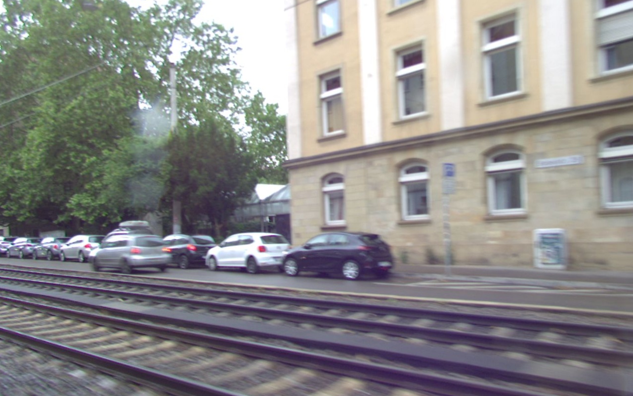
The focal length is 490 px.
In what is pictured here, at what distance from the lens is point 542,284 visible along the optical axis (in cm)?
1271

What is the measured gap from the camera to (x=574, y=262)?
14160 mm

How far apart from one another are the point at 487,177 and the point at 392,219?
402cm

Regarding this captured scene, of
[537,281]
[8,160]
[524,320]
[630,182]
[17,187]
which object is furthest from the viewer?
[8,160]

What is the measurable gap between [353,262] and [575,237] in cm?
669

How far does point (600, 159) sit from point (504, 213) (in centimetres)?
337

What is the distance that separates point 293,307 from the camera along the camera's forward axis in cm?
1004

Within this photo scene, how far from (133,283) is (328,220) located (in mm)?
8700

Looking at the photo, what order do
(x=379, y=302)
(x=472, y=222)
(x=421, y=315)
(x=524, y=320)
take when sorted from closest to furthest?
1. (x=524, y=320)
2. (x=421, y=315)
3. (x=379, y=302)
4. (x=472, y=222)

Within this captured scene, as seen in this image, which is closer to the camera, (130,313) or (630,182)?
(130,313)

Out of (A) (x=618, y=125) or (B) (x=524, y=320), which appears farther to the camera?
(A) (x=618, y=125)

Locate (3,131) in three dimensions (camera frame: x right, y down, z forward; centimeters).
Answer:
(-2700, -551, 4457)

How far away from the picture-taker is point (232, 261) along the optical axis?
1833cm

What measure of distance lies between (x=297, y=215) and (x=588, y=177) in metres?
12.3

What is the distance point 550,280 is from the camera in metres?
13.7

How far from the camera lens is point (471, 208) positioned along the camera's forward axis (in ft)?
54.7

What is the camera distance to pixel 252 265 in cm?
1760

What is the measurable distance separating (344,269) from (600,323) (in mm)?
8231

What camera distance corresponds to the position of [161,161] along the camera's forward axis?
29.5 metres

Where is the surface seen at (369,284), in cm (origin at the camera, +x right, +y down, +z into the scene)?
(163, 258, 1489)

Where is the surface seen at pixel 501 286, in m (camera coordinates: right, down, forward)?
(5.05, 2.32, 13.07)

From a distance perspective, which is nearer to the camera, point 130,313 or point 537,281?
point 130,313

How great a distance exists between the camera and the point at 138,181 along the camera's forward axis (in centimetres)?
2843
